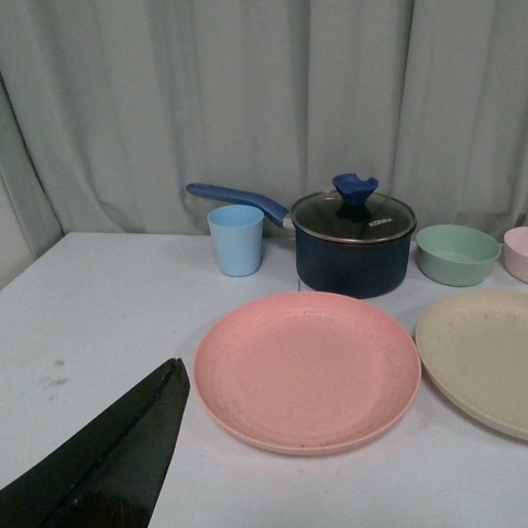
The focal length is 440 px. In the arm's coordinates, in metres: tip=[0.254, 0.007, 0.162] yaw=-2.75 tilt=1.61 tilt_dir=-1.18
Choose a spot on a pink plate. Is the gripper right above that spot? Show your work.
Pink plate: pixel (306, 373)
Going straight down, the gripper lands: below the picture
Offset right in the picture ≈ -0.009 m
Offset up in the picture ≈ 0.281 m
Picture right, in the arm's axes = (cos(yaw), sin(yaw)) = (cos(-2.75), sin(-2.75)) = (-0.924, -0.382)
Picture up, in the arm's axes = (-sin(yaw), cos(yaw)) = (0.382, -0.924)
Move = offset right · picture right + offset up · picture up = -0.009 · (-0.924, -0.382) + 0.281 · (0.382, -0.924) = (0.116, -0.256) m
Target = tip + move = (0.254, 0.007) + (0.116, -0.256) = (0.370, -0.249) m
Length of the move = √(0.116² + (-0.256)²) = 0.281 m
Lined up (within 0.02 m)? 0.281 ≥ 0.02, so no
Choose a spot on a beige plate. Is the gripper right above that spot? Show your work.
Beige plate: pixel (488, 343)
Going straight down, the gripper lands: below the picture
Offset right in the picture ≈ 0.200 m
Offset up in the picture ≈ 0.324 m
Picture right, in the arm's axes = (cos(yaw), sin(yaw)) = (cos(-2.75), sin(-2.75)) = (-0.924, -0.382)
Picture up, in the arm's axes = (-sin(yaw), cos(yaw)) = (0.382, -0.924)
Move = offset right · picture right + offset up · picture up = 0.200 · (-0.924, -0.382) + 0.324 · (0.382, -0.924) = (-0.061, -0.376) m
Target = tip + move = (0.254, 0.007) + (-0.061, -0.376) = (0.193, -0.369) m
Length of the move = √((-0.061)² + (-0.376)²) = 0.381 m
Lined up (within 0.02 m)? 0.381 ≥ 0.02, so no
